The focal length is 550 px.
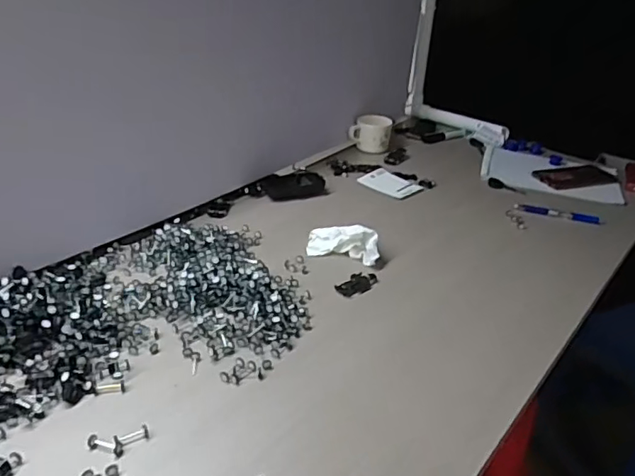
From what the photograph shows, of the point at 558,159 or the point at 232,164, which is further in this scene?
the point at 232,164

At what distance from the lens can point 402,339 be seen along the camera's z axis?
662 millimetres

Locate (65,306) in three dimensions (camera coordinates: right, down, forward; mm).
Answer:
(-289, 78, 636)

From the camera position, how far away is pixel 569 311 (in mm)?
698

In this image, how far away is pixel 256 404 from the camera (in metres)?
0.55

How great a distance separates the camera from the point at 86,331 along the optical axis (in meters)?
0.61

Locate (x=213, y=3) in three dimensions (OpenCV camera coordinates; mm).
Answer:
(-247, -560, 1321)

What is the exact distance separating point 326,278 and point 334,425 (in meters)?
0.24

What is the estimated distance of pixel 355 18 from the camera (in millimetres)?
1344

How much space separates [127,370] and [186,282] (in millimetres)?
135

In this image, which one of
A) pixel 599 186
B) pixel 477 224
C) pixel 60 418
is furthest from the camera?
pixel 599 186

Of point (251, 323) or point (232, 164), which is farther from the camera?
point (232, 164)

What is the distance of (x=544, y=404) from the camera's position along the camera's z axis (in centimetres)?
132.8

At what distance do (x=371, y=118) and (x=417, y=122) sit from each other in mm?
183

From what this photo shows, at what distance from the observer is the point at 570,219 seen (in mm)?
929

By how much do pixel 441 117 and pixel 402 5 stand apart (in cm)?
27.7

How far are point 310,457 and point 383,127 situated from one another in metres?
0.78

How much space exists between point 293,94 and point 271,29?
0.17 meters

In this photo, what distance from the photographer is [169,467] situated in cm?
48.8

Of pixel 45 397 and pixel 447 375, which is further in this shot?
pixel 447 375

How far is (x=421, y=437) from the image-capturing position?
1.759 ft

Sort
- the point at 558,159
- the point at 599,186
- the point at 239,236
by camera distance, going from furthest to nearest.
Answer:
1. the point at 558,159
2. the point at 599,186
3. the point at 239,236

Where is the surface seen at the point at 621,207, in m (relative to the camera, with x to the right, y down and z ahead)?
(0.537, -0.055, 0.981)
